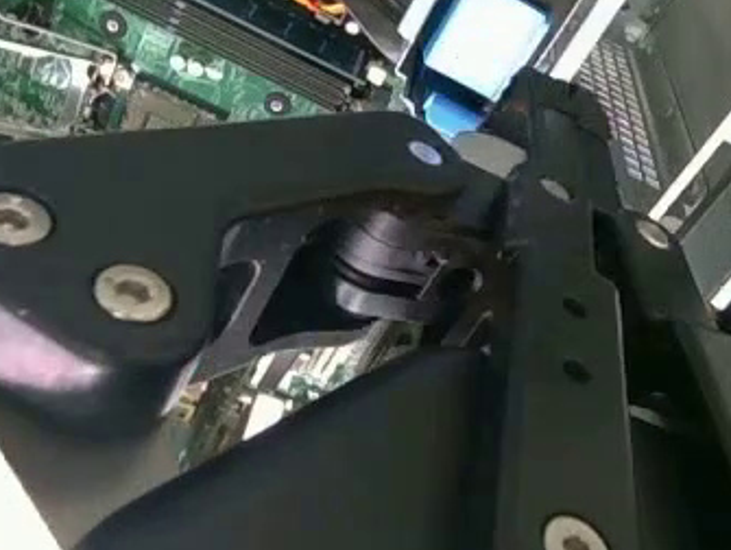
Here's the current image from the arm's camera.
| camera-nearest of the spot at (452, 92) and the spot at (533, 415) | the spot at (533, 415) |
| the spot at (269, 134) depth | 99 millimetres |
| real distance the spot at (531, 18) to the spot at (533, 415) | 147 millimetres |
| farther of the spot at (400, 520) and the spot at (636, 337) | the spot at (636, 337) |
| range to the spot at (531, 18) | 200 millimetres |
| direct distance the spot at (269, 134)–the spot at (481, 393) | 38 millimetres |
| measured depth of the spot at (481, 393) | 84 millimetres |
